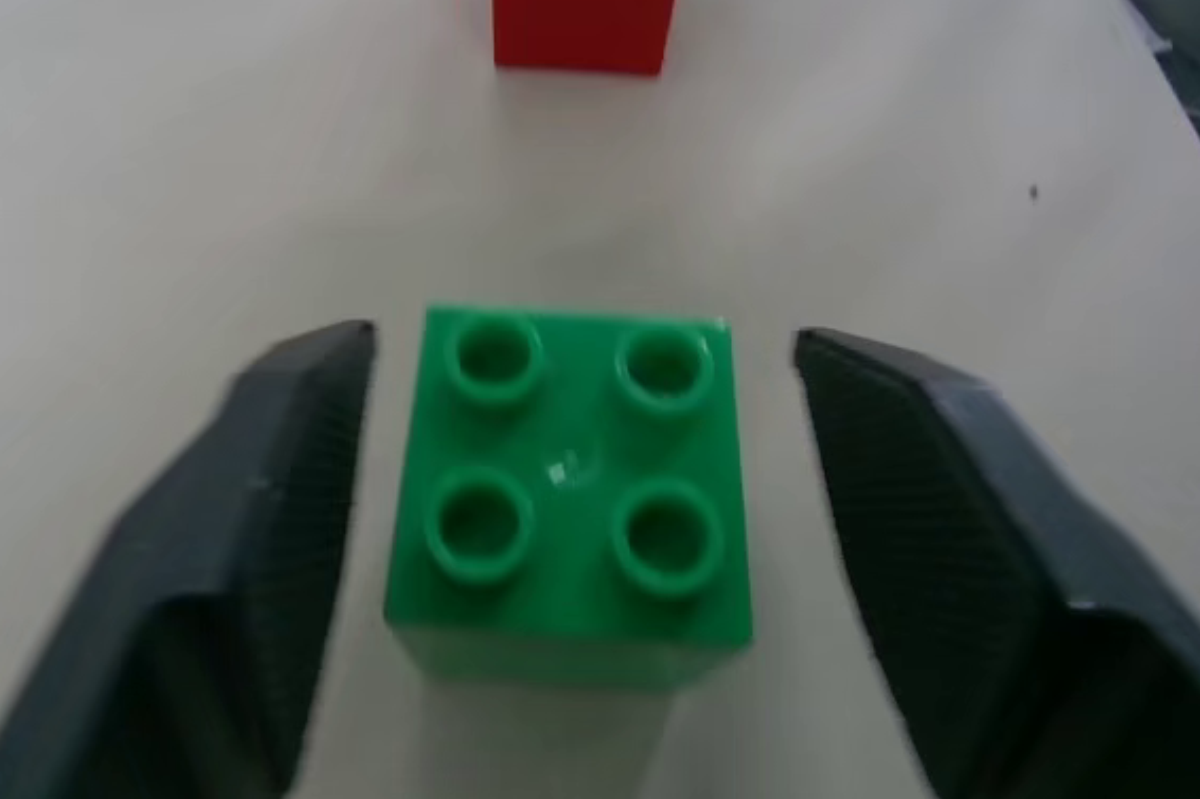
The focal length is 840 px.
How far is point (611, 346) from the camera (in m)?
0.09
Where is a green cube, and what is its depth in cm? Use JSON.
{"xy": [571, 488], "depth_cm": 8.3}
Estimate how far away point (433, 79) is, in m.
0.16
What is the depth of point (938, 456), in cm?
7.1
